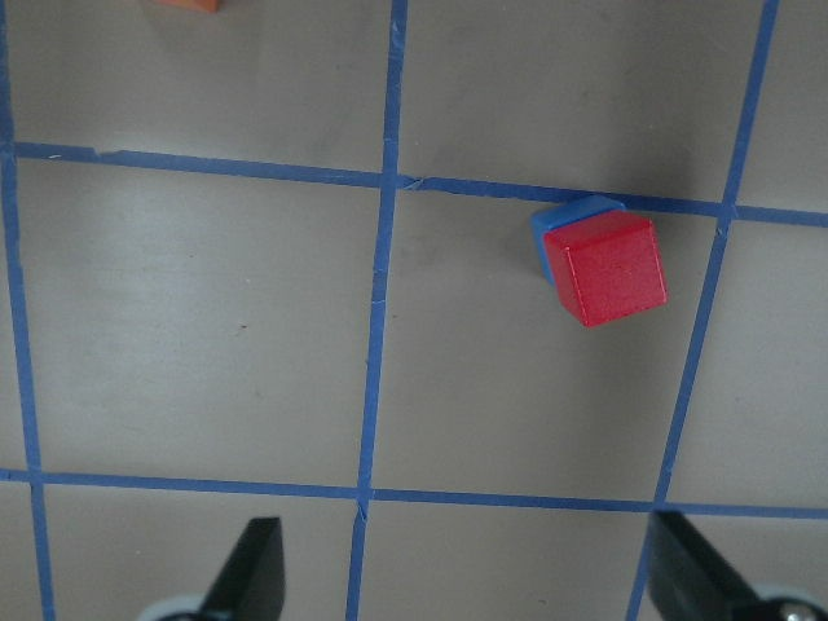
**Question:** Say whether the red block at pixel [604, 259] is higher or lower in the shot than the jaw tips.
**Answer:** higher

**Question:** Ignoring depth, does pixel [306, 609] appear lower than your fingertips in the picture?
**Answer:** yes

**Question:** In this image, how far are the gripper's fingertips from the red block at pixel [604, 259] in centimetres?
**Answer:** 21.0 centimeters

